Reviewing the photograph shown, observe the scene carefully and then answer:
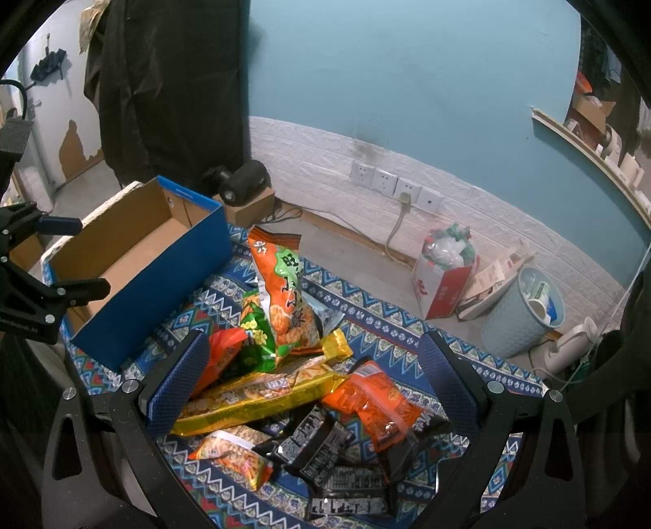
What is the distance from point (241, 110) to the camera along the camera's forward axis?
34.67 inches

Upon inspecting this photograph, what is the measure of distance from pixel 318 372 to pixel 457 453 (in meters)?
0.245

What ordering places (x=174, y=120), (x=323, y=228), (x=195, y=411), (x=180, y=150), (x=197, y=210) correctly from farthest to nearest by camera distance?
1. (x=323, y=228)
2. (x=180, y=150)
3. (x=174, y=120)
4. (x=197, y=210)
5. (x=195, y=411)

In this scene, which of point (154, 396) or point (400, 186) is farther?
point (400, 186)

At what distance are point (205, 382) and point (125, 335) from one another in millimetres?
156

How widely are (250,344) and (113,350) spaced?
0.208 meters

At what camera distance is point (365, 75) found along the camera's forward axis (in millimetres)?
597

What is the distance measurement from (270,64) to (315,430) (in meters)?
1.049

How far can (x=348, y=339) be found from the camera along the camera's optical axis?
1.164 feet

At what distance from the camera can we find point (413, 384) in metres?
0.309

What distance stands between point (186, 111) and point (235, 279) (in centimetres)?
68.9

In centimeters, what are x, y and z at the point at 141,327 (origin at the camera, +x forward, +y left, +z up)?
(29.6, 25.3, -9.4)

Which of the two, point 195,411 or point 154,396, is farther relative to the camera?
point 195,411

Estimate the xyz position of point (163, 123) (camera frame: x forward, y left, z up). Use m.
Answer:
(0.621, 0.497, 0.458)

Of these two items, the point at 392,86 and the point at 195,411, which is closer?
the point at 195,411

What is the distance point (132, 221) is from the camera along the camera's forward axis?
1.360 feet

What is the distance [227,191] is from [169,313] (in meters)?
0.703

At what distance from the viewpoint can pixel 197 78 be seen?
0.612 m

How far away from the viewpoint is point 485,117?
49.0 cm

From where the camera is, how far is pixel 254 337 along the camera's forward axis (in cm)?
28.5

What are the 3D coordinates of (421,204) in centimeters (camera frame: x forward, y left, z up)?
(78.6, -36.3, 19.9)

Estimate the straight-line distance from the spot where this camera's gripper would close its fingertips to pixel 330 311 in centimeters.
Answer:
23.4

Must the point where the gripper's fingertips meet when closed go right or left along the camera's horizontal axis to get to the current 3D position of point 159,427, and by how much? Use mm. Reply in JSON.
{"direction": "left", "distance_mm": 52}

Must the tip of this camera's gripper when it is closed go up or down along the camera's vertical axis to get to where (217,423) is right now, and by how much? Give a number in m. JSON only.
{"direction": "down", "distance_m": 0.133}

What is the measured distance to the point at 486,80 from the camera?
415 millimetres

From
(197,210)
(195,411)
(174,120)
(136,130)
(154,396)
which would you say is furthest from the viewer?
(174,120)

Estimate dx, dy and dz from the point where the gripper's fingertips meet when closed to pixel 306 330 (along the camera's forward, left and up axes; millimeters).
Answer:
(154, 11, -41)
